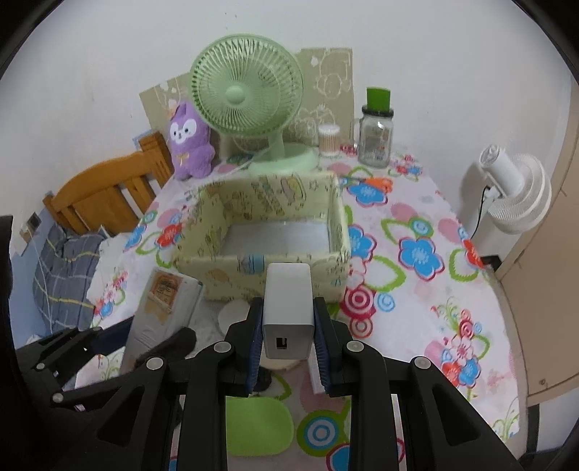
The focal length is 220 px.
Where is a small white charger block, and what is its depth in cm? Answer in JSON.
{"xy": [288, 308], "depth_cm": 11.2}
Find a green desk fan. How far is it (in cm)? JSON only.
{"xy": [250, 109], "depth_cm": 32.4}
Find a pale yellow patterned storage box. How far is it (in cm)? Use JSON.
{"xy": [261, 232], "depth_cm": 36.1}
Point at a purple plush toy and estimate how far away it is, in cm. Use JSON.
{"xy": [190, 145], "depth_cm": 48.6}
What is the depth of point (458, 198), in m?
0.672
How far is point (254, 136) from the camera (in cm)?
39.8
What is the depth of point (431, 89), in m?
0.402
